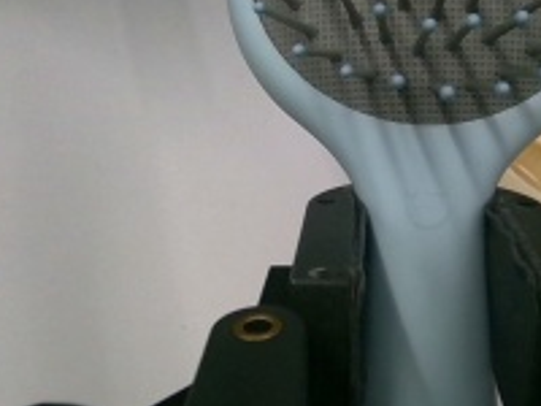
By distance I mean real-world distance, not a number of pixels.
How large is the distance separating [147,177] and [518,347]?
29.9 cm

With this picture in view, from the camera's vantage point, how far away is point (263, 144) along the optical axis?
0.365 meters

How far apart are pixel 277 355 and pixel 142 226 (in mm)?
284

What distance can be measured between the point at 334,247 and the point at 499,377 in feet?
0.100

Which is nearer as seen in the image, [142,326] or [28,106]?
[142,326]

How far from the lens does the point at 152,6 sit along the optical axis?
41.1 cm

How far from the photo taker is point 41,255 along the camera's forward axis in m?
0.331

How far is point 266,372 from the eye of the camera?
2.42 inches

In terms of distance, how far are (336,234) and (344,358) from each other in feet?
0.061

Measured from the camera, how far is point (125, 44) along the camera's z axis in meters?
0.396

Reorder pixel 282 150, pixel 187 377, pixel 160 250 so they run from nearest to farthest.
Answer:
1. pixel 187 377
2. pixel 160 250
3. pixel 282 150

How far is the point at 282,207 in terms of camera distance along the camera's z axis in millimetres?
347

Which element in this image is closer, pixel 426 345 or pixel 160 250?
pixel 426 345

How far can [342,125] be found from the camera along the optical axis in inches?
3.69

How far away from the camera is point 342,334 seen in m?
0.071

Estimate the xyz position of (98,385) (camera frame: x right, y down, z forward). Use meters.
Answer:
(-0.081, 0.088, 0.302)

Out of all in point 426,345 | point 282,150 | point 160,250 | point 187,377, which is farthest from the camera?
point 282,150

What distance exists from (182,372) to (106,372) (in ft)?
0.118

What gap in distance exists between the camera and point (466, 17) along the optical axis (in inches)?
3.54

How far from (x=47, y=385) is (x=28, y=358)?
1.7 centimetres

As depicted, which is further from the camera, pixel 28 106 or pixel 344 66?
pixel 28 106

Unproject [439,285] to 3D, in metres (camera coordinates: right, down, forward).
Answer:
(0.025, 0.012, 0.085)

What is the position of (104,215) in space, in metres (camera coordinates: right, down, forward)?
(-0.090, 0.006, 0.342)
